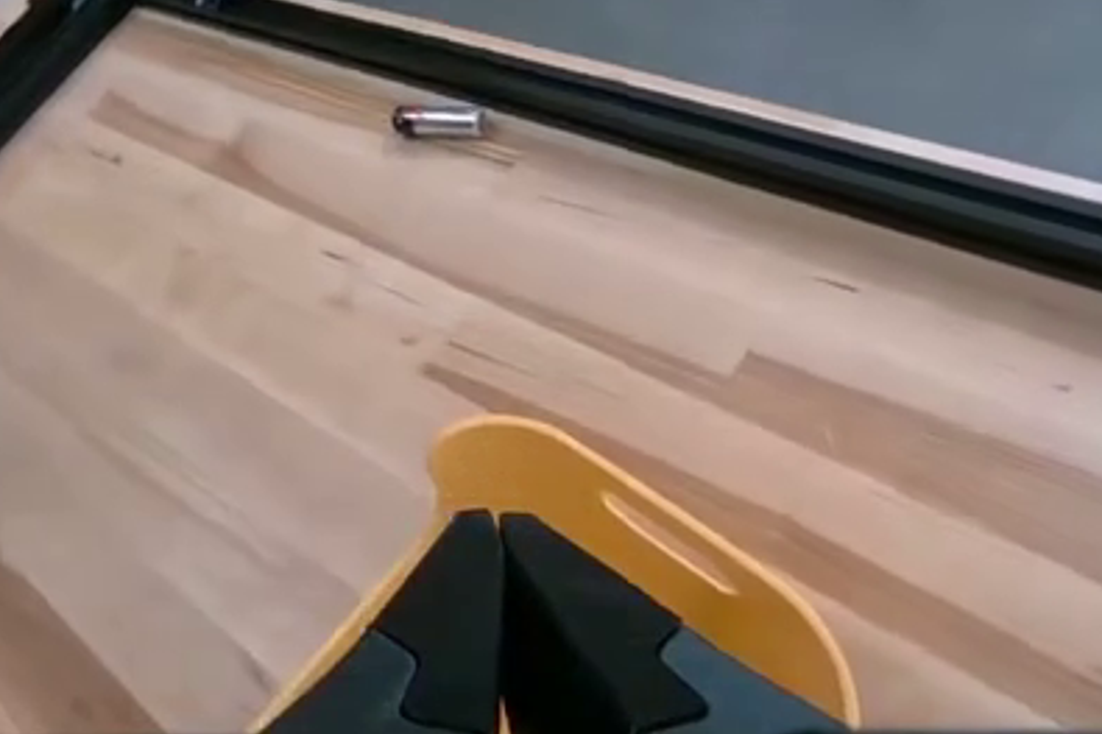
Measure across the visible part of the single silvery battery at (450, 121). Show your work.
Real size ≈ 5.1 cm
Edges: (391, 121), (486, 121)
Size in the image = 486 - 391 = 95 px
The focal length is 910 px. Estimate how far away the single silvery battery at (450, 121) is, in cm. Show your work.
Depth = focal length × real size / size in the image = 910 × 5.1 / 95 = 48.9 cm
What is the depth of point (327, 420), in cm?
40.5
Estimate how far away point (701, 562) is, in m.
0.251
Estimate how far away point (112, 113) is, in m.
0.596
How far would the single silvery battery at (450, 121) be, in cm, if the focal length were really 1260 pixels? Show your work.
Depth = focal length × real size / size in the image = 1260 × 5.1 / 95 = 67.6 cm
